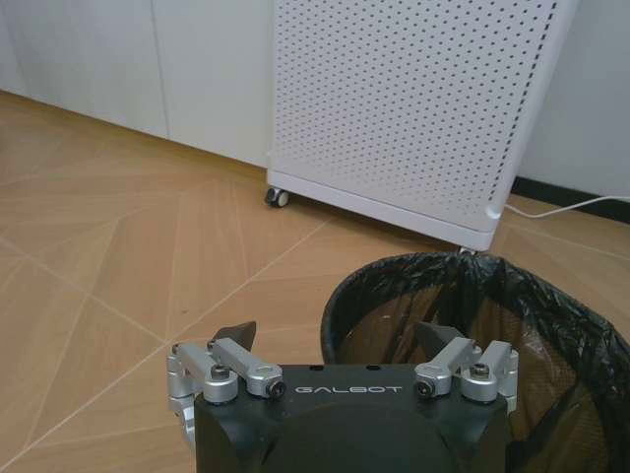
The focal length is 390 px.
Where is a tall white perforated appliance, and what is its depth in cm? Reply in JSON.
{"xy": [408, 103], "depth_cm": 76.2}
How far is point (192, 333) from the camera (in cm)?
63.3
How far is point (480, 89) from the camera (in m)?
0.686
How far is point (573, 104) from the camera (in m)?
1.060
